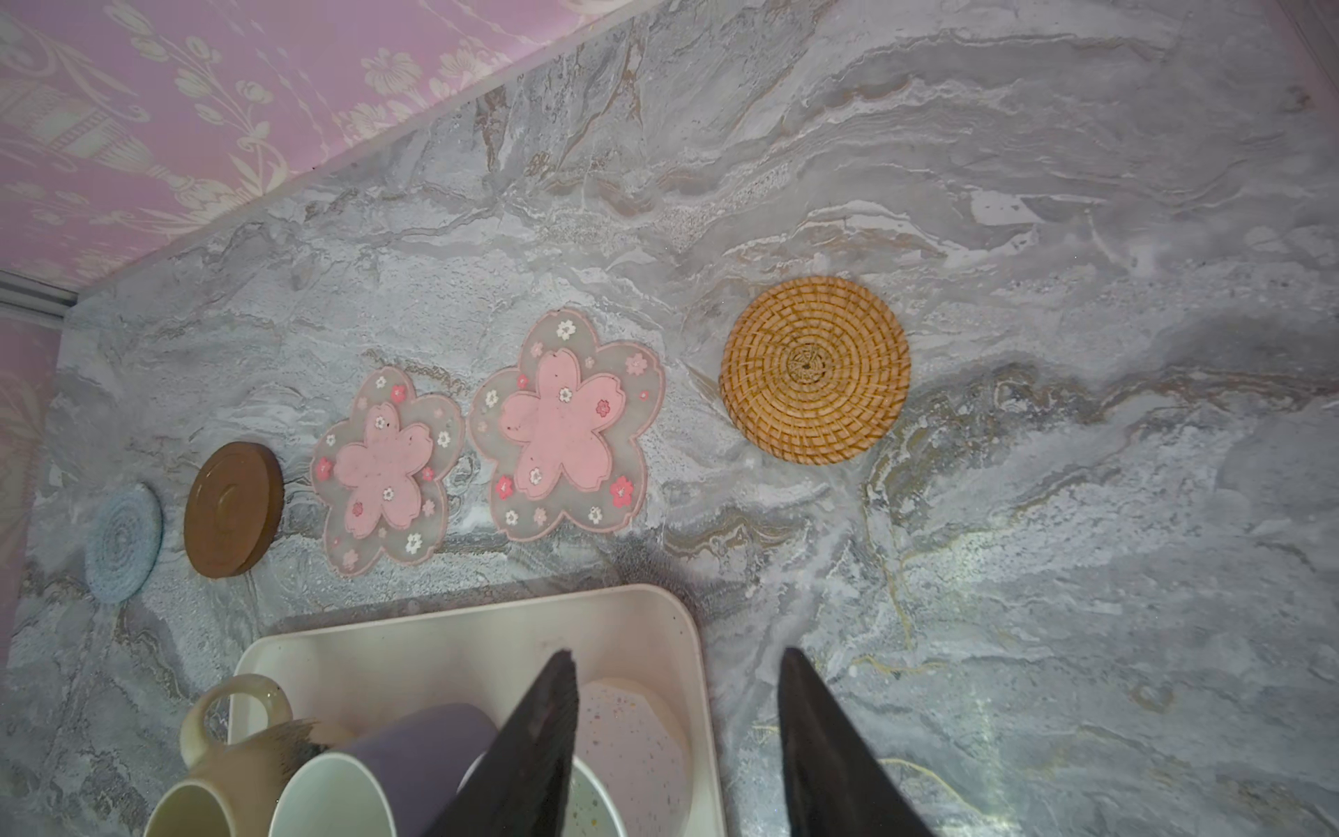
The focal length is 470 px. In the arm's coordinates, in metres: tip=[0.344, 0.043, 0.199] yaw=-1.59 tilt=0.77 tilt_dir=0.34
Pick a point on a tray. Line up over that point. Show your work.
Tray: at (360, 675)
Spot straight below the gripper: (774, 583)
Gap right in the image ≈ -0.302 m
Gap up in the image ≈ -0.067 m
Image right, in the arm's axes = (cos(yaw), sin(yaw)) = (cos(-1.59), sin(-1.59)) = (-0.019, -1.000)
Image up, in the arm's axes = (-sin(yaw), cos(yaw)) = (1.000, -0.019)
Move = gap right · image right + gap up · image up = -0.302 · (-0.019, -1.000) + (-0.067) · (1.000, -0.019) = (-0.061, 0.303) m
Target = tip + move = (0.344, 0.043) + (-0.061, 0.303) = (0.283, 0.346) m
Distance to move = √((-0.061)² + 0.303²) = 0.309 m
Lined up to begin with (within 0.02 m)? 0.309 ≥ 0.02, so no
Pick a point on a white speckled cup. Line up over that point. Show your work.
White speckled cup: at (630, 734)
Spot straight below the gripper: (774, 583)
Gap right in the image ≈ -0.062 m
Gap up in the image ≈ -0.057 m
Image right, in the arm's axes = (cos(yaw), sin(yaw)) = (cos(-1.59), sin(-1.59)) = (-0.019, -1.000)
Image up, in the arm's axes = (-sin(yaw), cos(yaw)) = (1.000, -0.019)
Move = gap right · image right + gap up · image up = -0.062 · (-0.019, -1.000) + (-0.057) · (1.000, -0.019) = (-0.056, 0.063) m
Target = tip + move = (0.344, 0.043) + (-0.056, 0.063) = (0.288, 0.106) m
Distance to move = √((-0.056)² + 0.063²) = 0.084 m
Lined up to begin with (within 0.02 m)? 0.084 ≥ 0.02, so no
